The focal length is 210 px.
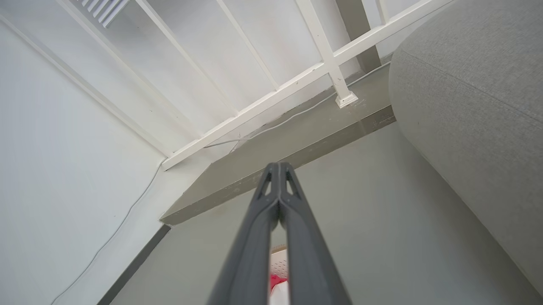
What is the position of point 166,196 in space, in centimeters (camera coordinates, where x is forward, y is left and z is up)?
(101.9, 50.9, -21.7)

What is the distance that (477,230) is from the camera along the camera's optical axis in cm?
39.3

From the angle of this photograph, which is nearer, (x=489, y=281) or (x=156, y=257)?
(x=489, y=281)

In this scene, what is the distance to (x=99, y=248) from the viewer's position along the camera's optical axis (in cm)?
87.8

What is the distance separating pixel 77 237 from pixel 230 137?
768 mm

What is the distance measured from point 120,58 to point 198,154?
1.727ft

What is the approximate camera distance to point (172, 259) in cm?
88.1

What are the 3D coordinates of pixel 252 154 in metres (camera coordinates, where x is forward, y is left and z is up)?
(0.940, 0.081, -0.012)

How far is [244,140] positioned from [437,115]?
0.858 meters

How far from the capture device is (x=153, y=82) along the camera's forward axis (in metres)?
0.908

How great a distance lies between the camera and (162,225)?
40.57 inches

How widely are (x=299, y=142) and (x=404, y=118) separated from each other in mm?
397

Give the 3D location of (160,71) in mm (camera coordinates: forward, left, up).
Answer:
(918, 492, 361)

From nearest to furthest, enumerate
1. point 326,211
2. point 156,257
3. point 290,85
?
1. point 326,211
2. point 290,85
3. point 156,257

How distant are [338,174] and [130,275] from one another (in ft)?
3.509

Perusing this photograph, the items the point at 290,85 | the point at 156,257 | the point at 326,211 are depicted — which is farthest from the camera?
the point at 156,257

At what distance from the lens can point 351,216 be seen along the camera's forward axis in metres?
0.567

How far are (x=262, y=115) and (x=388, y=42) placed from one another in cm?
63.2

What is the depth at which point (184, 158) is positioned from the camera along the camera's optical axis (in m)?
0.948

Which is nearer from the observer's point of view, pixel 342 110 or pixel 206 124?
pixel 342 110

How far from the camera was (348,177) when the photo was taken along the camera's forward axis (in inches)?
25.83

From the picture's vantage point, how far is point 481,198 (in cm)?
28.9

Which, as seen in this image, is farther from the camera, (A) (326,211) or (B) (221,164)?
(B) (221,164)
